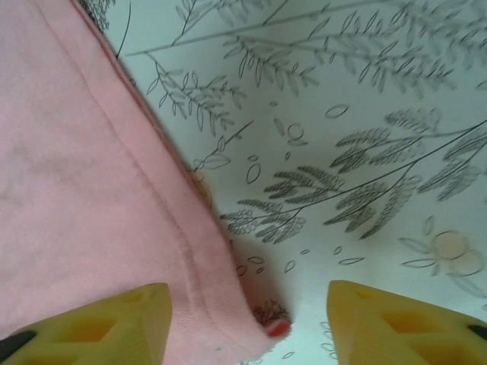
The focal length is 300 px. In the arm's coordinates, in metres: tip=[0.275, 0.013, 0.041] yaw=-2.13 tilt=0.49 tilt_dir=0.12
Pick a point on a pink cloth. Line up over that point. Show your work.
Pink cloth: pixel (103, 214)
Spot straight below the gripper: (272, 264)
Offset right in the picture ≈ -0.084 m
Offset up in the picture ≈ 0.017 m
Picture right, in the arm's axes = (cos(yaw), sin(yaw)) = (cos(-2.13), sin(-2.13)) = (-0.531, -0.848)
Picture up, in the arm's axes = (-sin(yaw), cos(yaw)) = (0.848, -0.531)
Move = offset right × picture right + offset up × picture up = -0.084 × (-0.531, -0.848) + 0.017 × (0.848, -0.531) = (0.059, 0.062) m
Target = tip + move = (0.275, 0.013) + (0.059, 0.062) = (0.334, 0.075) m
Length of the move = √(0.059² + 0.062²) = 0.086 m
Lined up before the move (within 0.02 m)? 0.086 ≥ 0.02, so no
